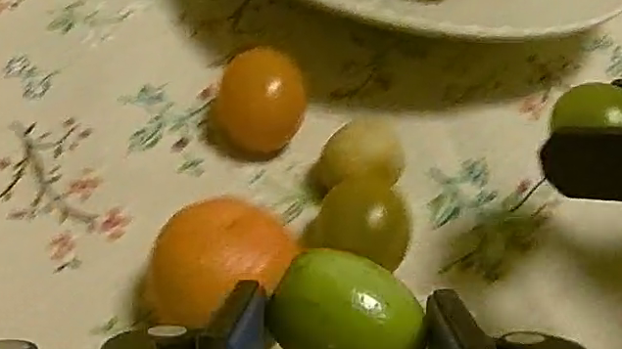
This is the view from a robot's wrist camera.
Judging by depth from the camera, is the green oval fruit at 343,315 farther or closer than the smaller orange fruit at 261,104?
Closer.
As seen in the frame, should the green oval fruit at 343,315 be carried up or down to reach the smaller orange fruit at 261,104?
Up.
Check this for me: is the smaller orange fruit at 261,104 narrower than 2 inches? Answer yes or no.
Yes.
